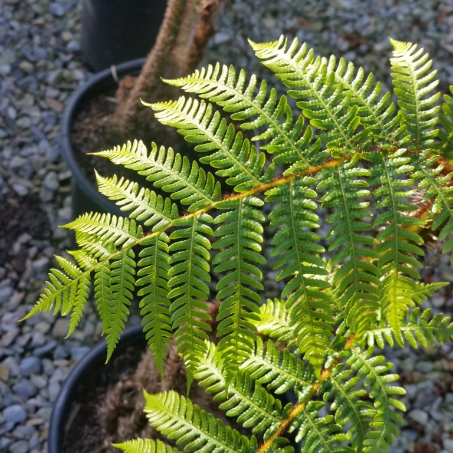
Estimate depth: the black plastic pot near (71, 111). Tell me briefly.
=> The estimated depth of the black plastic pot near (71, 111) from the camera is 1.46 m.
